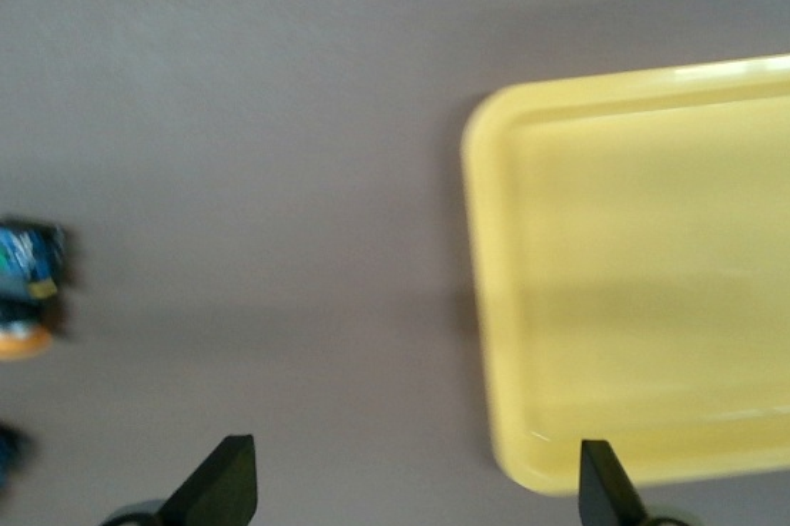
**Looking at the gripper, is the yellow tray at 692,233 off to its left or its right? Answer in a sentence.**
Aligning the TCP with the yellow tray at 692,233 requires a shift to the right.

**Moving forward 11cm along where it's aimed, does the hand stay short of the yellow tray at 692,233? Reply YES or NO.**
YES.

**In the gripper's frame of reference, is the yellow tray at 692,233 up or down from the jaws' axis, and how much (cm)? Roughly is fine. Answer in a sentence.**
Viewed through the wrist-mounted camera, the yellow tray at 692,233 is displaced vertically from the gripper's boresight by 5cm up.

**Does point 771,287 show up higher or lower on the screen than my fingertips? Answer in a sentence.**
In the picture, point 771,287 appears higher than the fingertips.

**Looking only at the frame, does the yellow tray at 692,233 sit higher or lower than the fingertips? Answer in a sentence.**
In the frame, the yellow tray at 692,233 appears higher than the fingertips.

